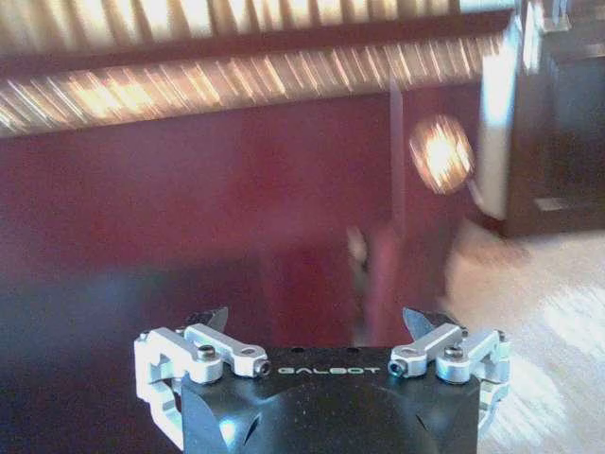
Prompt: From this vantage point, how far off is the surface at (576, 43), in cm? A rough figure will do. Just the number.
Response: 136

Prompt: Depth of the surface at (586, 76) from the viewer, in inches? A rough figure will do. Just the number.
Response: 55

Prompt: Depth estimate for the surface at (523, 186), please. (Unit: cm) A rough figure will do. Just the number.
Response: 159

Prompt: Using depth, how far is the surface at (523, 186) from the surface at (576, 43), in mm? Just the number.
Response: 558

